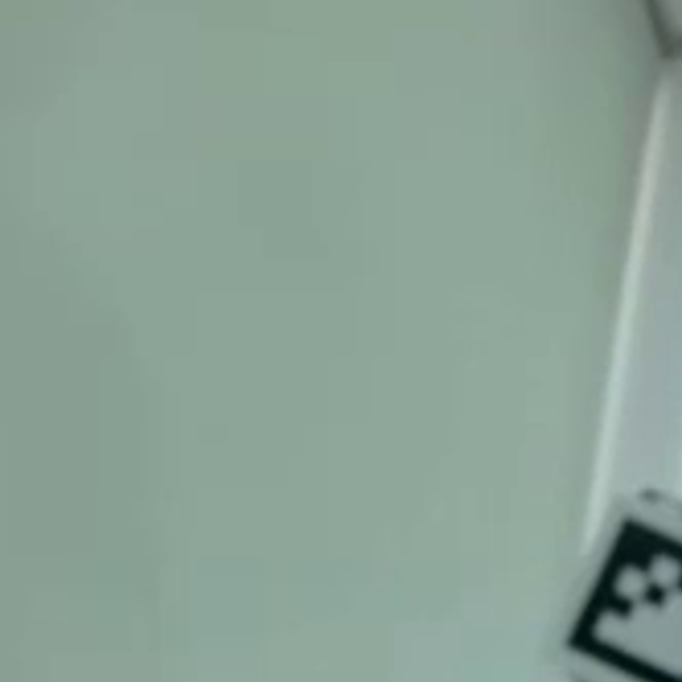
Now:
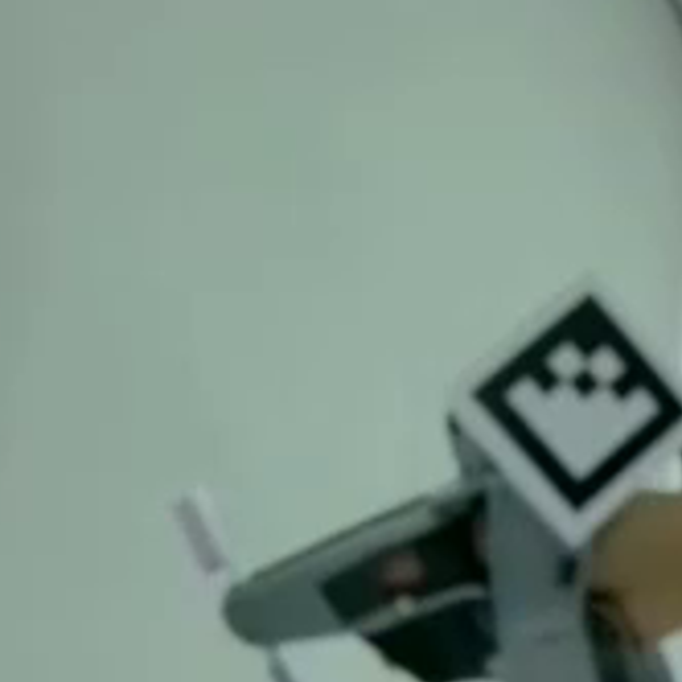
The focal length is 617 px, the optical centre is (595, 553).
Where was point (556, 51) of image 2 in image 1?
out of view
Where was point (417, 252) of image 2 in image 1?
[329, 157]
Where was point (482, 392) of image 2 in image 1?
moved
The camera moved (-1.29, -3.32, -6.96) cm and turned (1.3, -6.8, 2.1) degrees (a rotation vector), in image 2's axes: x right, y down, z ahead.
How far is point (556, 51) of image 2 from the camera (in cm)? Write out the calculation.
Same point in image 1: out of view, so can't triangulate
Depth by eye ~ 79.0 cm
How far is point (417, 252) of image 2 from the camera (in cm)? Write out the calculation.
Same point in image 1: (329, 157)
Lens distortion: too large to triangulate
Depth by eye ~ 59.0 cm
